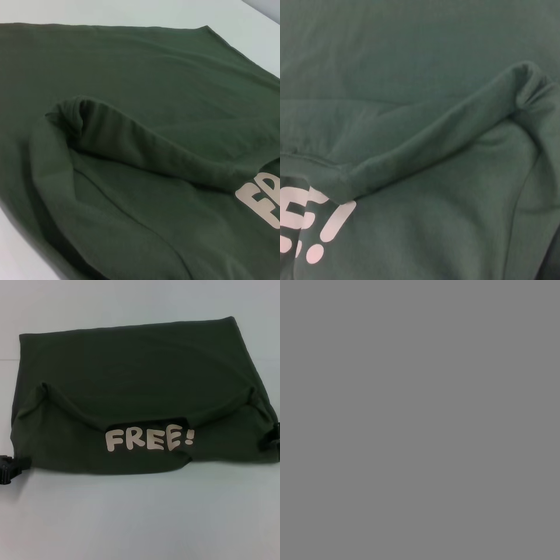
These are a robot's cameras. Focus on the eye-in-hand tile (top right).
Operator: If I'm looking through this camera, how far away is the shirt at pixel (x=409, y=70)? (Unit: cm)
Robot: Around 29.9 centimeters.
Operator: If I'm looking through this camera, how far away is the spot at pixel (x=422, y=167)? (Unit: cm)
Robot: Around 25.1 centimeters.
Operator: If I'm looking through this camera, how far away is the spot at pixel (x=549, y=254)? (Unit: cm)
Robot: Around 21.3 centimeters.
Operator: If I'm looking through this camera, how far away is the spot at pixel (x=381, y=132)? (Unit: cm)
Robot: Around 28.3 centimeters.
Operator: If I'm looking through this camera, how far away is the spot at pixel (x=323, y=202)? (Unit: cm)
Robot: Around 27.3 centimeters.
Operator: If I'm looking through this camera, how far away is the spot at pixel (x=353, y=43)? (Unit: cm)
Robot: Around 34.1 centimeters.
